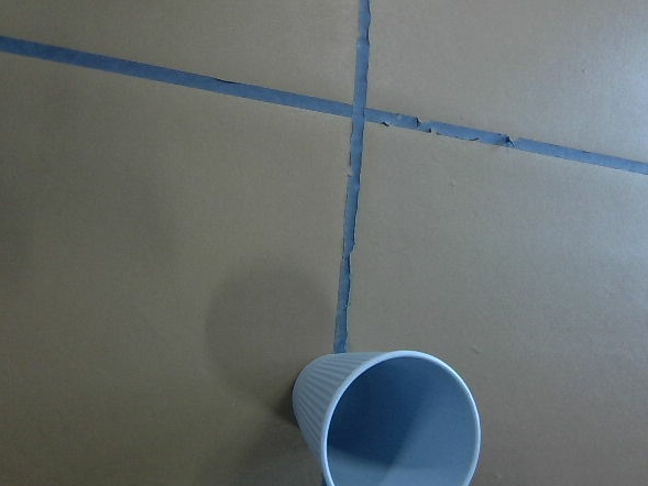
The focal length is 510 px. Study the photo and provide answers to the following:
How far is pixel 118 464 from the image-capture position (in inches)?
11.92

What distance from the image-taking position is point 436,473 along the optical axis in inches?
10.56

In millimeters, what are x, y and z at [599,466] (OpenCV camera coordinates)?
(217, 177, 406)

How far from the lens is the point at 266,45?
355mm

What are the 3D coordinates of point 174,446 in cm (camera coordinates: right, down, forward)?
(-9.2, 12.5, 31.3)

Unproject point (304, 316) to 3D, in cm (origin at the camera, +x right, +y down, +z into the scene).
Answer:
(-1.3, 4.9, 34.5)

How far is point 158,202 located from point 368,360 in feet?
0.549

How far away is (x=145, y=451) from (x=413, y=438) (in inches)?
6.30

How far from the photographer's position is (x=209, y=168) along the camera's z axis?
1.100 feet

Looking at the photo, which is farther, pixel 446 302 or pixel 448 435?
pixel 446 302

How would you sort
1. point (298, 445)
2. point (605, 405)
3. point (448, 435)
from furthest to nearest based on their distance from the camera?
1. point (605, 405)
2. point (298, 445)
3. point (448, 435)

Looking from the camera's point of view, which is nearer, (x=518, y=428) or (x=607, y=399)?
(x=518, y=428)

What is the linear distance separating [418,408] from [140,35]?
11.40 inches

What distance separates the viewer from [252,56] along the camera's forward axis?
35.1 centimetres

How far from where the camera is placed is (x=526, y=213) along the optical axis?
0.407 metres

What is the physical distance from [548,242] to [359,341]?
0.583 feet

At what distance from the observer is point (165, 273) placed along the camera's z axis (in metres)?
0.321

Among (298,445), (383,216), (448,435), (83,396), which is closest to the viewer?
(448,435)

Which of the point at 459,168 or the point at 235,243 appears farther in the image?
the point at 459,168

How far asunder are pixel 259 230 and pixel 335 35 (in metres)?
0.154

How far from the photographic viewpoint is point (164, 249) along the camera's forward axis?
1.057 ft

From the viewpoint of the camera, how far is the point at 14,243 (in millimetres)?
297

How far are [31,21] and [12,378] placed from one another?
0.708 ft
